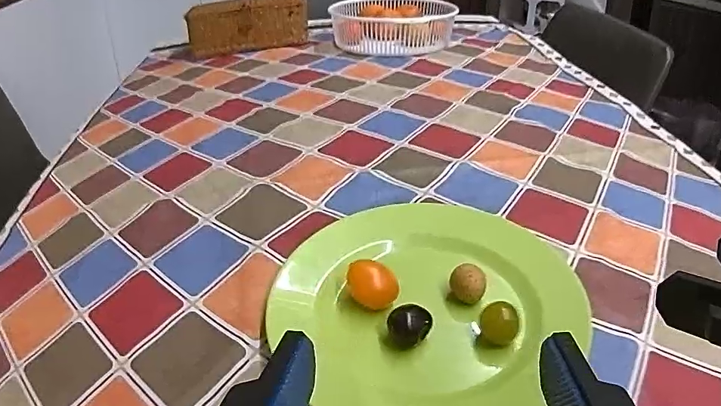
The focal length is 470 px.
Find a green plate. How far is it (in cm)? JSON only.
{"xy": [433, 404], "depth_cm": 25.3}
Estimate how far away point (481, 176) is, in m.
0.480
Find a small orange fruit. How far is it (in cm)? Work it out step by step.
Pixel: (372, 283)
Endpoints: (345, 285), (399, 285)
Span in pixels = 399 - 345 = 54 px
True span ≈ 3.6 cm
Depth = focal length × true span / span in pixels = 470 × 3.6 / 54 = 31.3 cm
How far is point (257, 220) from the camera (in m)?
0.402
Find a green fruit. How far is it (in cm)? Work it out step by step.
Pixel: (499, 323)
Endpoints: (499, 301), (499, 348)
Span in pixels = 348 - 301 = 47 px
True span ≈ 3.0 cm
Depth = focal length × true span / span in pixels = 470 × 3.0 / 47 = 30.0 cm
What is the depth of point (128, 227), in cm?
38.6
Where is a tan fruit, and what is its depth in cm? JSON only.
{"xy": [467, 283], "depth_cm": 31.7}
